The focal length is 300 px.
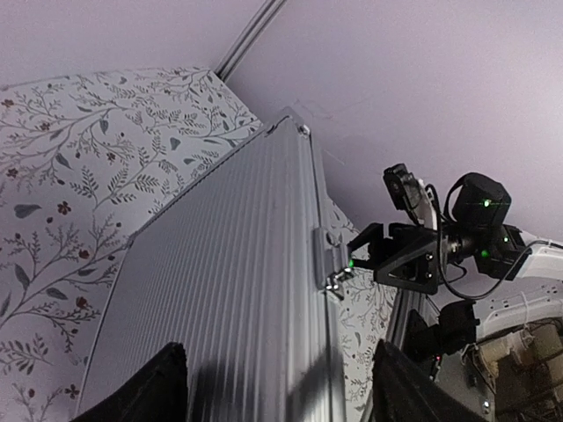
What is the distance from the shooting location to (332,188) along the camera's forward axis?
0.734 meters

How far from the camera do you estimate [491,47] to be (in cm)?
44.5

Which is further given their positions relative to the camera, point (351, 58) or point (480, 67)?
point (351, 58)

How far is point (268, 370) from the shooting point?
78mm

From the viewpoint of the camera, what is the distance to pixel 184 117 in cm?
51.1

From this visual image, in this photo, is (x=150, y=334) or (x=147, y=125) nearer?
(x=150, y=334)

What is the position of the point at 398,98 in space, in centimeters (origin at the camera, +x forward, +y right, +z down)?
(58.5, 25.8, -23.4)

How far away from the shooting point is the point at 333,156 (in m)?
0.702

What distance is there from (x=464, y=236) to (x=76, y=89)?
0.611 m

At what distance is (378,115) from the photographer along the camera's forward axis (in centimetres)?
61.8

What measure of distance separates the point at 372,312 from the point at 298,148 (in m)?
0.468

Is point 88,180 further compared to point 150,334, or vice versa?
point 88,180

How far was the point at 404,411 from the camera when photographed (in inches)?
2.56

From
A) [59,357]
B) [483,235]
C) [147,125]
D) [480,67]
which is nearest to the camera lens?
[59,357]

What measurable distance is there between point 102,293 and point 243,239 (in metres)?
0.220

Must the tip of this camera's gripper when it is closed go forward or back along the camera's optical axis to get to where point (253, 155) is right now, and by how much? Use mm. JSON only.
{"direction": "forward", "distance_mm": 88}

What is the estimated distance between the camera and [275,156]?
0.518 feet

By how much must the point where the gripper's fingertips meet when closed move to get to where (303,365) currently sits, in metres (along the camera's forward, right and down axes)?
(-0.016, 0.007, -0.006)

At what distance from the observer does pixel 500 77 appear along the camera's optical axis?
0.458 metres

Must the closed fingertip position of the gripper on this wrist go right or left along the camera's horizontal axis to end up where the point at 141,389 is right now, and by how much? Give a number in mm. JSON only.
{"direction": "left", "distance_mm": 36}

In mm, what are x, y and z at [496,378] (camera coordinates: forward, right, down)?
(667, 689, 541)

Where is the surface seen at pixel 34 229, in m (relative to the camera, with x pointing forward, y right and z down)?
(0.241, -0.254, 0.024)

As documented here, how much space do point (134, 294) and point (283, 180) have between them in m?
0.153

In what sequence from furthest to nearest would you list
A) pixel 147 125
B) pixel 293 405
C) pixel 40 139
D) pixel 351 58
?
pixel 351 58 → pixel 147 125 → pixel 40 139 → pixel 293 405

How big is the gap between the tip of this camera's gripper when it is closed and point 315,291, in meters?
0.027

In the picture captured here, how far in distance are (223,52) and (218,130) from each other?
0.267m

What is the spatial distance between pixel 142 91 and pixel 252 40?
340 mm
